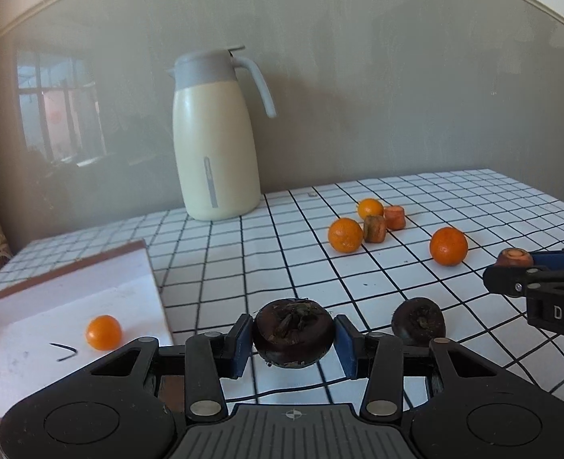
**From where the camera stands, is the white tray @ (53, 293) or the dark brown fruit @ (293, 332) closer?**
Looks like the dark brown fruit.

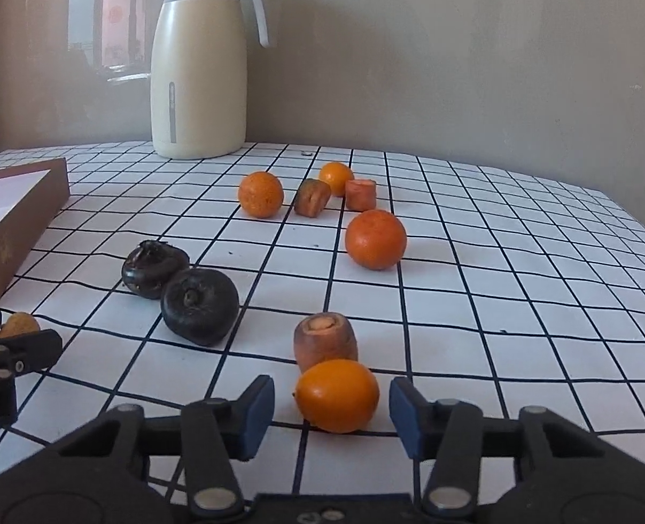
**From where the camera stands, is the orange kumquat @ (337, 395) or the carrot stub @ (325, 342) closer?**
Looks like the orange kumquat.

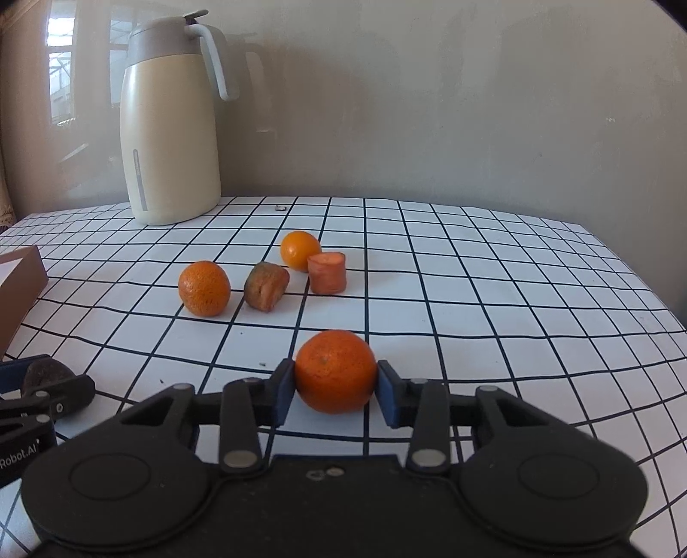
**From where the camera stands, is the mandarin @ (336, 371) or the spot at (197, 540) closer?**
Looks like the spot at (197, 540).

